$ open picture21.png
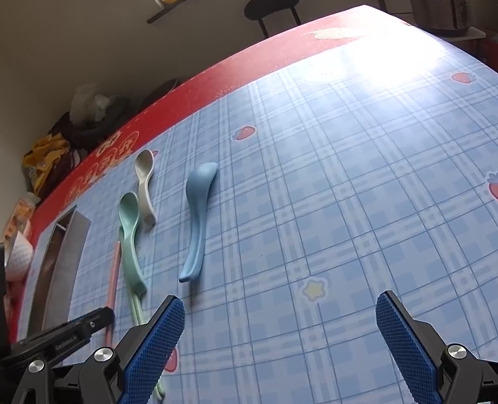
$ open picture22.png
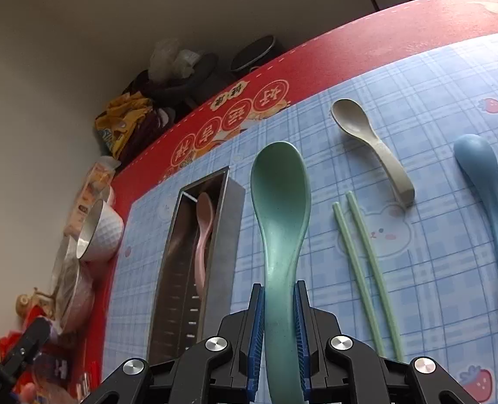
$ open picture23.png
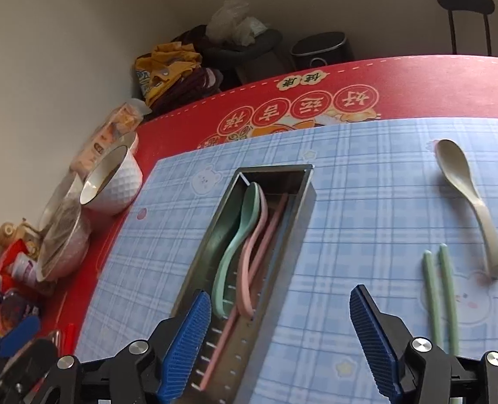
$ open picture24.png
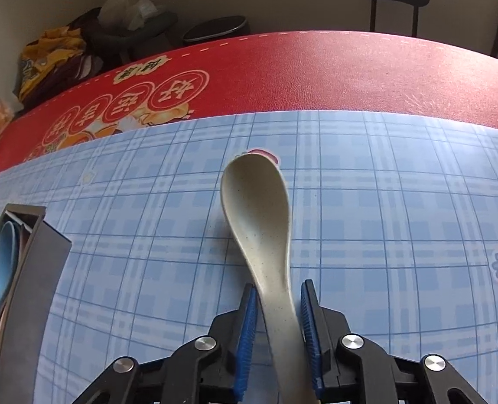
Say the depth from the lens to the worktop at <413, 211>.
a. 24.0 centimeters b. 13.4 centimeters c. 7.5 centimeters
b
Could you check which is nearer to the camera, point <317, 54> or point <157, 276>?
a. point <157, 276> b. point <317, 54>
a
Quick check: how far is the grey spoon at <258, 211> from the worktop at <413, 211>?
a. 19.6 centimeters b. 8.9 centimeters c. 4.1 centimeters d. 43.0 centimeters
b
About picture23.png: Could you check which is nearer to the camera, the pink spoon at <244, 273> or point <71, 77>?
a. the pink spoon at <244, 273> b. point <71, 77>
a
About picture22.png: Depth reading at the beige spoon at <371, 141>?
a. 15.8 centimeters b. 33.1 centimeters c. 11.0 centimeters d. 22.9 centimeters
d
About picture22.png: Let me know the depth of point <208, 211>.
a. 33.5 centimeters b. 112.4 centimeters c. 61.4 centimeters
a
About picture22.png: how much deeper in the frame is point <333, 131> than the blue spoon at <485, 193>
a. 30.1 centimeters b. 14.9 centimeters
b
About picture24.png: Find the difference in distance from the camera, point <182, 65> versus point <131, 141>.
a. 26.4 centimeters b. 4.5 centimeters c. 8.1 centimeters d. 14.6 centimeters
c
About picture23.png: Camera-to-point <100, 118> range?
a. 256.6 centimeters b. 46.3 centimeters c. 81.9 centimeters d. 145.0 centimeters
c
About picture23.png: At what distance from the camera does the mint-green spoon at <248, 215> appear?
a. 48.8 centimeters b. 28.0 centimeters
b
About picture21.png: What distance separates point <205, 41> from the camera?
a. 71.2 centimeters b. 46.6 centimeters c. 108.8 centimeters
c
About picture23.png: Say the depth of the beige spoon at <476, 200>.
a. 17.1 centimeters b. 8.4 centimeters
a
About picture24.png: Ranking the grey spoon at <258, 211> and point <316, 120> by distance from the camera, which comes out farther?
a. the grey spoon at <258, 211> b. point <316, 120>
b
